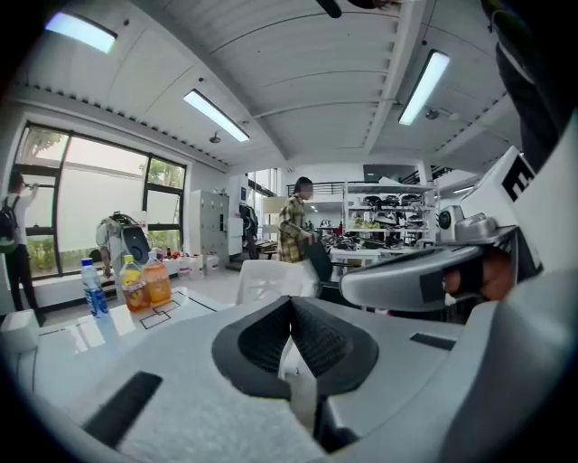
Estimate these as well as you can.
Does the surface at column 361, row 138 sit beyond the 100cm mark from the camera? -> yep
